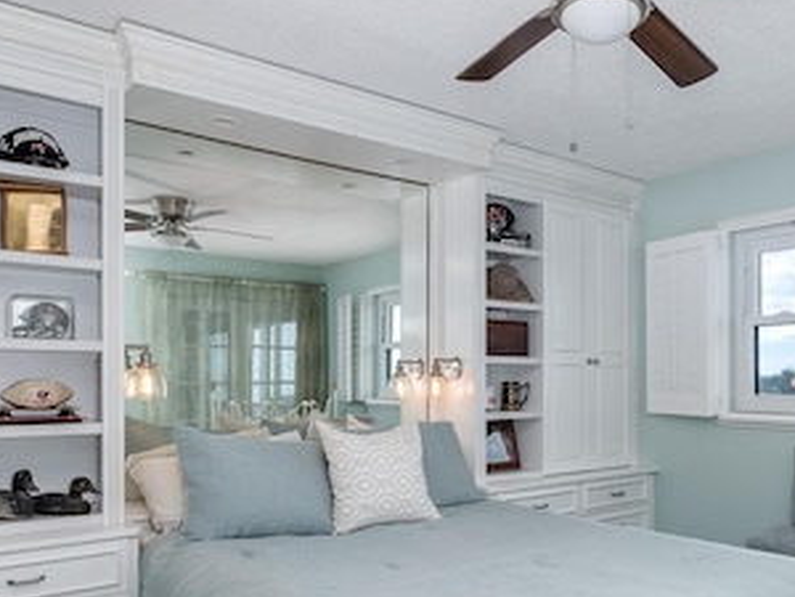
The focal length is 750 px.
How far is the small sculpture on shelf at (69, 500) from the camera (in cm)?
261.5
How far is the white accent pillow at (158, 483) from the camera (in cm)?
271.1
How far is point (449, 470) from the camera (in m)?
3.28
